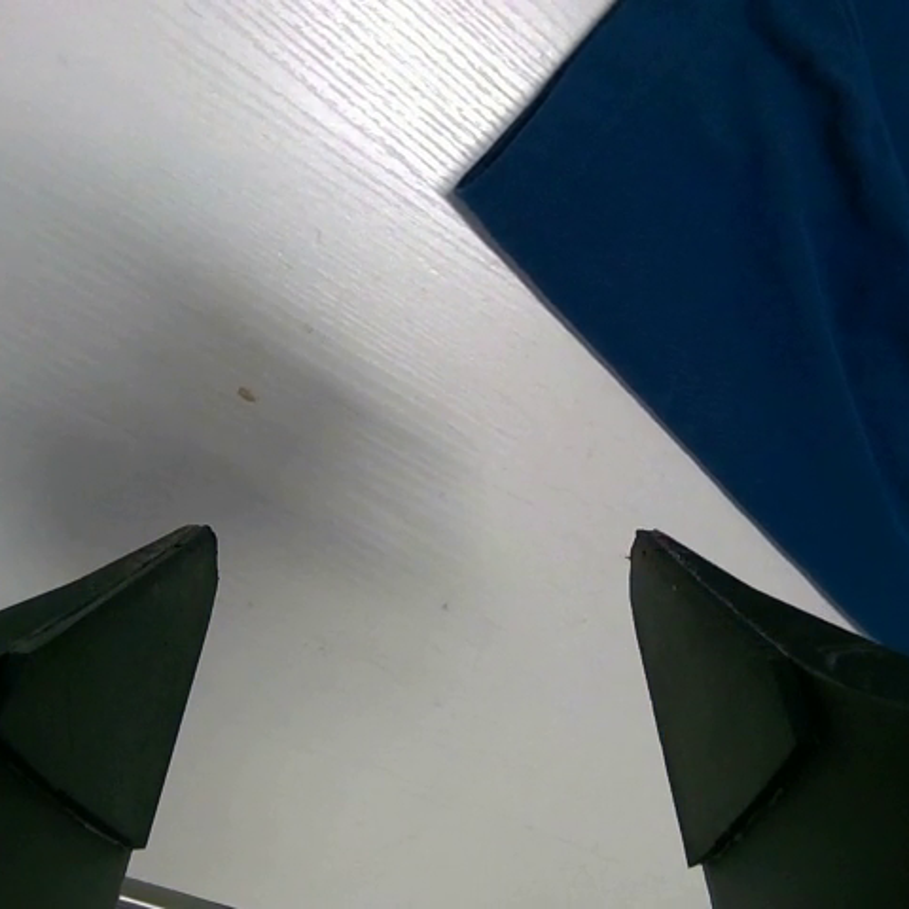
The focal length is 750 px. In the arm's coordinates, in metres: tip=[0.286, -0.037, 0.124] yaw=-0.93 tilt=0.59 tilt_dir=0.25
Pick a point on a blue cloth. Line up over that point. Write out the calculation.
Blue cloth: at (790, 207)
Spot straight below the gripper: (352, 403)
Error right in the image ~ 0.152 m
Error up in the image ~ 0.062 m
Image right, in the arm's axes = (cos(yaw), sin(yaw)) = (cos(-0.93), sin(-0.93)) = (0.598, -0.802)
Image up, in the arm's axes = (-sin(yaw), cos(yaw)) = (0.802, 0.598)
Move = error right * image right + error up * image up = 0.152 * (0.598, -0.802) + 0.062 * (0.802, 0.598) = (0.141, -0.085) m
Goal = tip + move = (0.286, -0.037) + (0.141, -0.085) = (0.427, -0.122) m
Distance to move = sqrt(0.141**2 + (-0.085)**2) = 0.165 m
Lined up before moving (within 0.02 m)? 0.165 >= 0.02, so no
